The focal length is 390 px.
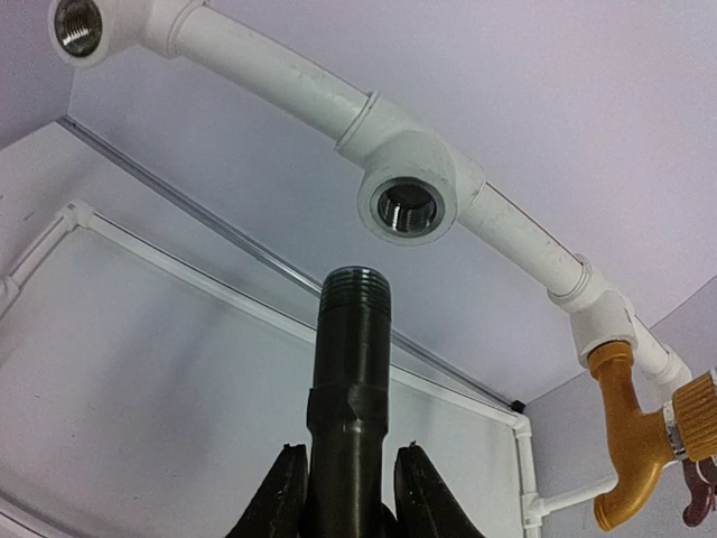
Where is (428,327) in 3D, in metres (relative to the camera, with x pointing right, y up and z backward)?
(0.146, -0.109, -0.706)

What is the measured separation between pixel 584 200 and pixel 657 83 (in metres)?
0.206

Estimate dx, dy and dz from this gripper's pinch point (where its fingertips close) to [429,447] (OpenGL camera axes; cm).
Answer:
(12.4, -23.3, -47.0)

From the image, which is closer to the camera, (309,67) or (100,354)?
(309,67)

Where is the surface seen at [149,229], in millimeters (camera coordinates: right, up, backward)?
(-305, 61, -532)

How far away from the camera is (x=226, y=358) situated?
479mm

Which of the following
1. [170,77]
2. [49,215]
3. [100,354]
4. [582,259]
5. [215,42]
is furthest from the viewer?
[170,77]

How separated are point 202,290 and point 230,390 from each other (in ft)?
0.501

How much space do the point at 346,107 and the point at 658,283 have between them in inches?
26.24

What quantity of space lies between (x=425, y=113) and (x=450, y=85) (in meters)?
0.052

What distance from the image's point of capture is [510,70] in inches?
16.21

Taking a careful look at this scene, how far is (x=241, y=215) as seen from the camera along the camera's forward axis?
0.635m

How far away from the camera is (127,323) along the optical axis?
1.388ft

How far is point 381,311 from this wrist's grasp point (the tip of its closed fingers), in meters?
0.042

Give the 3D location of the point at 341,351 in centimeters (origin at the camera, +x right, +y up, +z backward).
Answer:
(-0.2, -2.0, -9.4)

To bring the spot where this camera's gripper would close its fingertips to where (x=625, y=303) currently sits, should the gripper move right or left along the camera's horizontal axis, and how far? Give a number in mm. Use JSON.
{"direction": "right", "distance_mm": 176}

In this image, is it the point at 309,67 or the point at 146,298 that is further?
the point at 146,298

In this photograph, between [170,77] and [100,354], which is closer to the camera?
[100,354]

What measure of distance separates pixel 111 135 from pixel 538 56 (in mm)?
696

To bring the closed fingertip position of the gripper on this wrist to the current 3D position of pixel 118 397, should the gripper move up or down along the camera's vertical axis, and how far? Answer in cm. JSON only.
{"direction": "down", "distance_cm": 9.2}

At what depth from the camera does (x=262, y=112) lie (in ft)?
1.699

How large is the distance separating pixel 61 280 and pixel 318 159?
0.396 meters

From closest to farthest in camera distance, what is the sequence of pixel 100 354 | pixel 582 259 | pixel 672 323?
pixel 582 259 → pixel 100 354 → pixel 672 323

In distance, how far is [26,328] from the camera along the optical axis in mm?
334

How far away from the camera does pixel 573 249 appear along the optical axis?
540 mm

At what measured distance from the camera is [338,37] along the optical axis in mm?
433

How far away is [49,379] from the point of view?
12.72 inches
